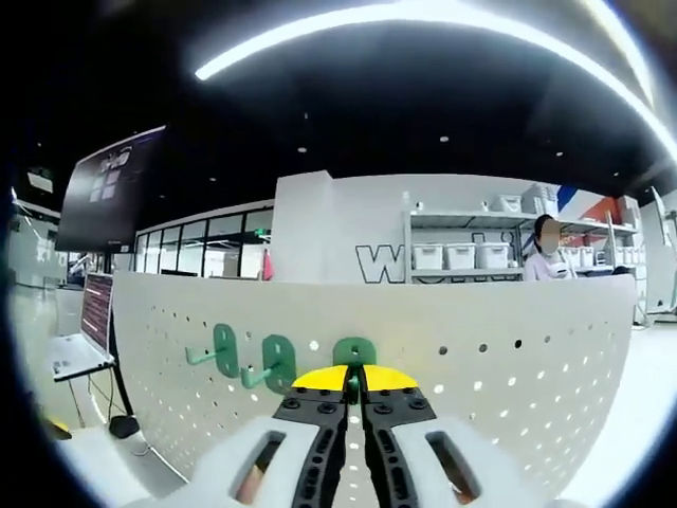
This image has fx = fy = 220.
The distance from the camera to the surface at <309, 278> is 2.55 m.
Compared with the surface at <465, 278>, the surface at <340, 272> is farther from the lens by 0.65 m.
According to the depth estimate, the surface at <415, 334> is 0.12 m from the camera.
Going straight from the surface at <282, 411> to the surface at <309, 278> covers 2.54 m.
